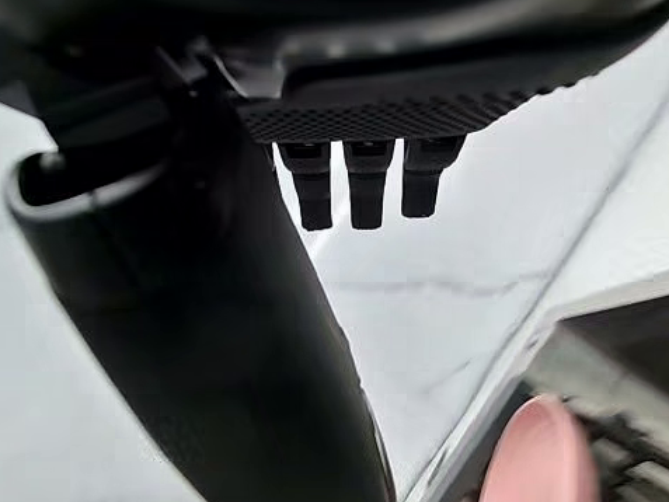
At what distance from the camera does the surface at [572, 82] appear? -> Maybe 0.062 meters.
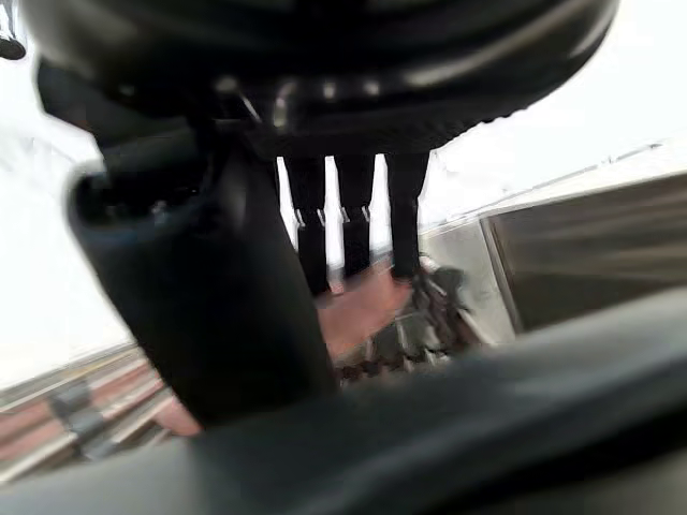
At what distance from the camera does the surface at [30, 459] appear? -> Maybe 0.170 meters.
